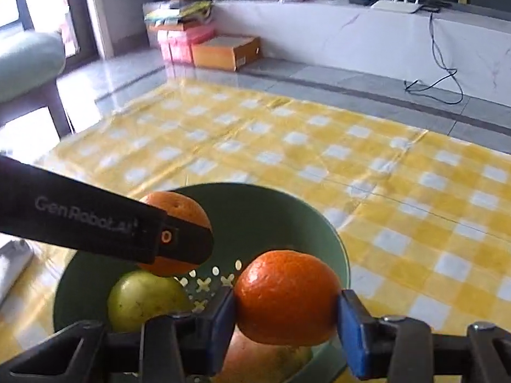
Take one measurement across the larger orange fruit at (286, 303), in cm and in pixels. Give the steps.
Physical size ~ 3.3 cm
Endpoints: (284, 344), (289, 251)
Size in the image = sqrt((289 - 284)**2 + (344 - 251)**2) = 93 px
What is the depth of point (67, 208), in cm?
10.2
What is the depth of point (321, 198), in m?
0.429
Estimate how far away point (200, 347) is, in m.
0.095
